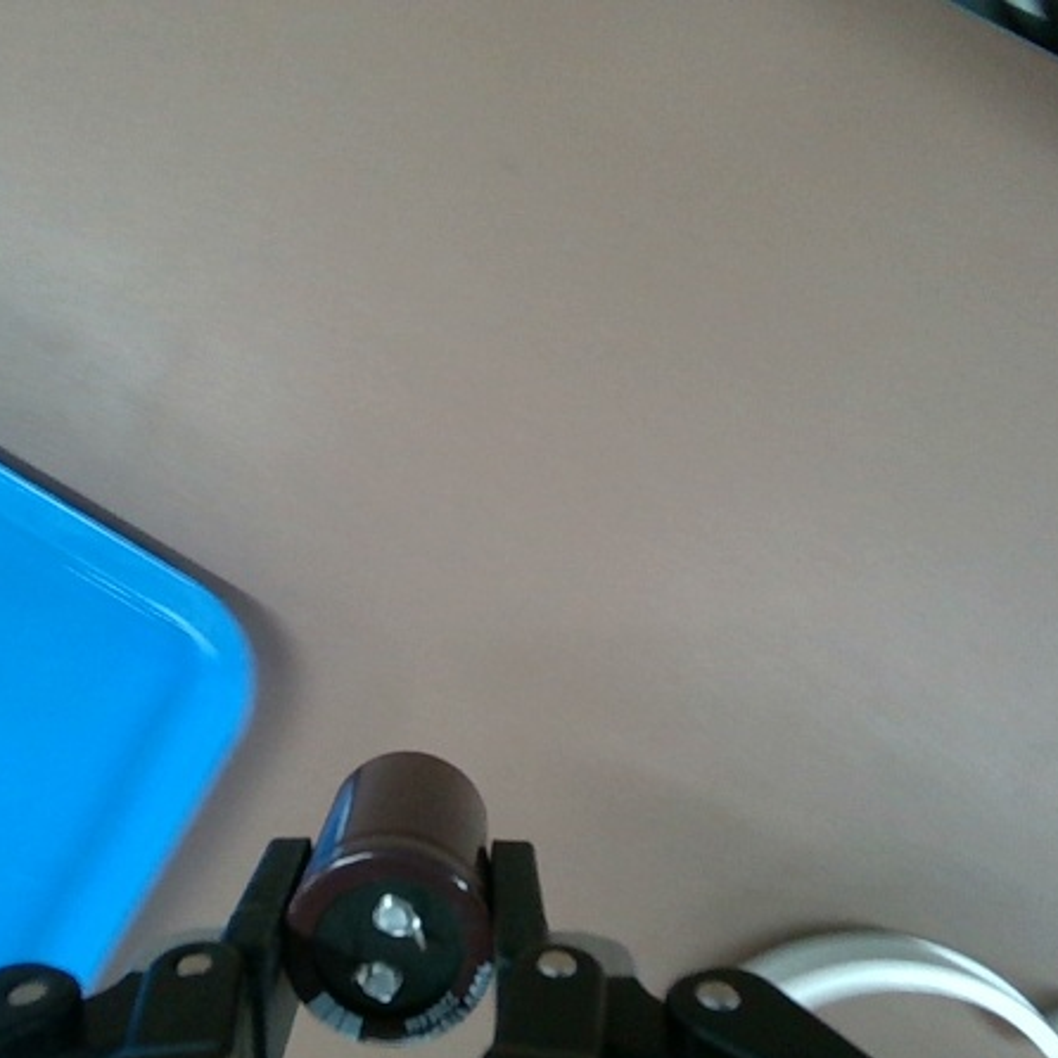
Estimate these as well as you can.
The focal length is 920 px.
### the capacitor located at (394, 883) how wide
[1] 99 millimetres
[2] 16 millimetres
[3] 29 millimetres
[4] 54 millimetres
[3] 29 millimetres

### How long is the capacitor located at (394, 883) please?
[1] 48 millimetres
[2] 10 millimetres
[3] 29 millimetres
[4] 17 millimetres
[1] 48 millimetres

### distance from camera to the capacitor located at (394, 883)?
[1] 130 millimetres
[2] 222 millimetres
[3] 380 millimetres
[1] 130 millimetres

